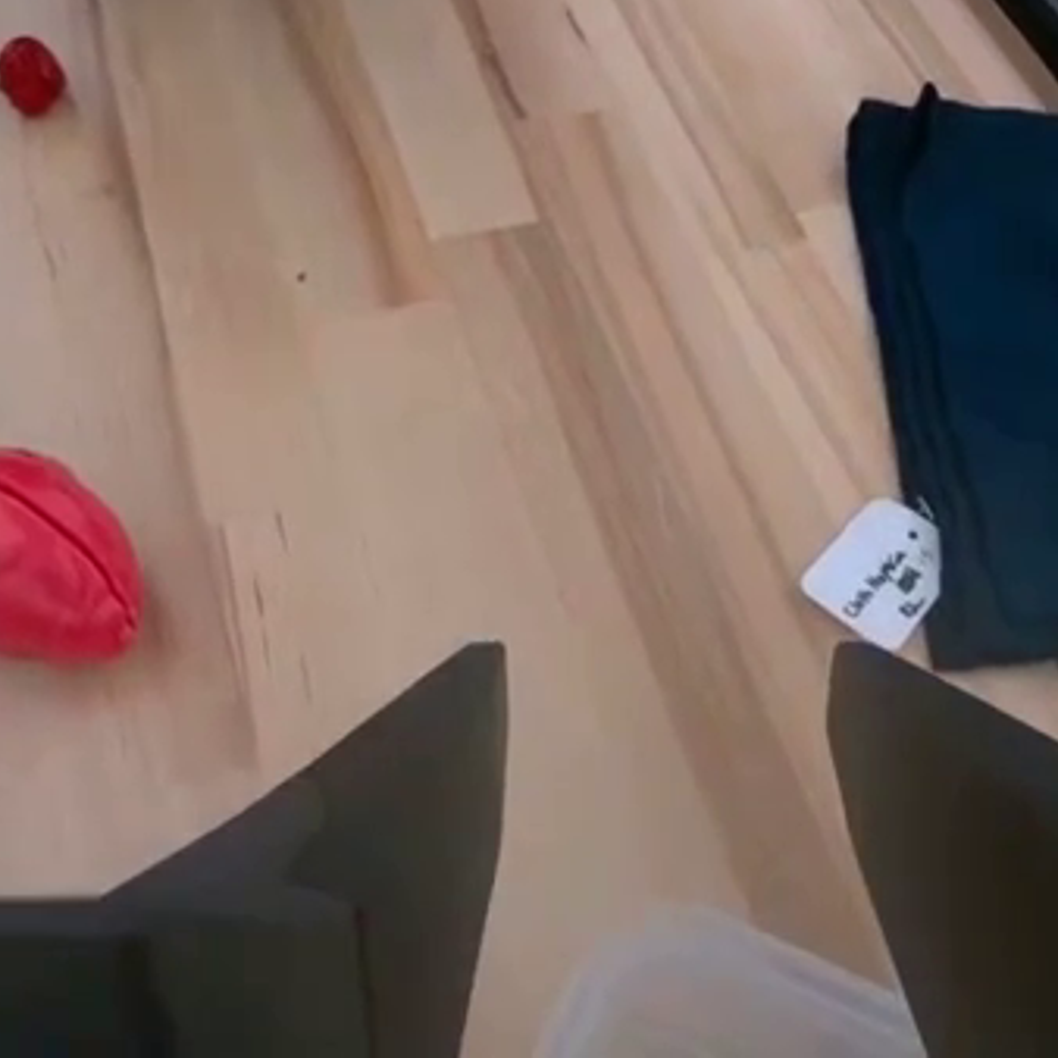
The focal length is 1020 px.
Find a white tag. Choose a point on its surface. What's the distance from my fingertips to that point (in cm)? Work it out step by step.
Where the fingertips would meet: pixel (685, 674), depth ≈ 10.9 cm
White tag: pixel (871, 568), depth ≈ 31.4 cm
Ahead = object depth - fingertip depth = 31.4 - 10.9 = 20.5 cm
Right of the fingertips ≈ 7.8 cm
Down from the fingertips ≈ 0.2 cm
Distance = √(ahead² + right² + down²) = √(20.5² + 7.8² + 0.2²) = 21.9 cm
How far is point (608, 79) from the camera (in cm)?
41.2
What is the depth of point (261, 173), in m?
0.365
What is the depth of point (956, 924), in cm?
7.8
